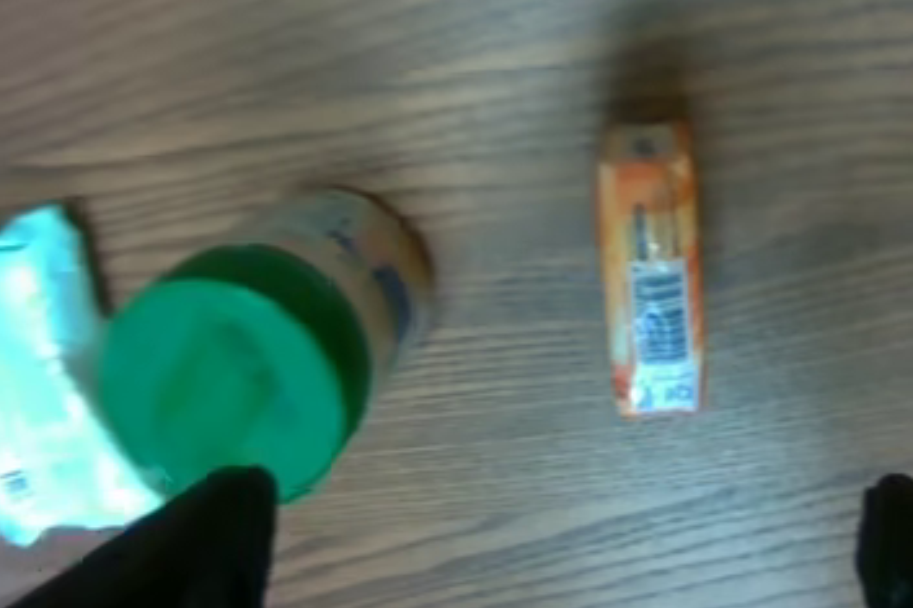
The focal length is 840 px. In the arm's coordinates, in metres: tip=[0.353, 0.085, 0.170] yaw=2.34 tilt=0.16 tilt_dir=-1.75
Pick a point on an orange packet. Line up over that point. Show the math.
Orange packet: pixel (645, 169)
Where the gripper would land: (619, 202)
Offset right in the image ≈ 0.006 m
Offset up in the image ≈ 0.009 m
Image right, in the arm's axes = (cos(yaw), sin(yaw)) = (cos(2.34), sin(2.34)) = (-0.696, 0.718)
Image up, in the arm's axes = (-sin(yaw), cos(yaw)) = (-0.718, -0.696)
Move = offset right × image right + offset up × image up = 0.006 × (-0.696, 0.718) + 0.009 × (-0.718, -0.696) = (-0.011, -0.002) m
New position = tip + move = (0.353, 0.085) + (-0.011, -0.002) = (0.342, 0.083) m
Length of the move = √((-0.011)² + (-0.002)²) = 0.011 m
Already lined up (within 0.02 m)? 0.011 < 0.02, so yes
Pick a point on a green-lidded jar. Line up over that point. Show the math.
Green-lidded jar: pixel (254, 350)
Where the gripper would land: (619, 202)
Offset right in the image ≈ -0.086 m
Offset up in the image ≈ -0.031 m
Image right, in the arm's axes = (cos(yaw), sin(yaw)) = (cos(2.34), sin(2.34)) = (-0.696, 0.718)
Image up, in the arm's axes = (-sin(yaw), cos(yaw)) = (-0.718, -0.696)
Move = offset right × image right + offset up × image up = -0.086 × (-0.696, 0.718) + (-0.031) × (-0.718, -0.696) = (0.082, -0.040) m
New position = tip + move = (0.353, 0.085) + (0.082, -0.040) = (0.435, 0.045) m
Length of the move = √(0.082² + (-0.040)²) = 0.091 m
Already lined up (within 0.02 m)? 0.091 ≥ 0.02, so no
